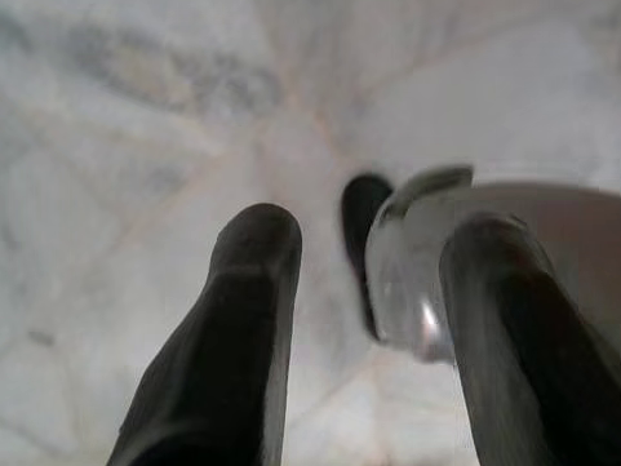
| Euclidean distance the surface at 249,41 to the surface at 22,39 | 27.1 cm |
| the surface at 407,416 depth from viewpoint | 64.3 cm |
| the surface at 347,57 to the surface at 407,416 straight line | 43.6 cm |
| Euclidean the surface at 248,137–the surface at 386,391 | 34.9 cm |
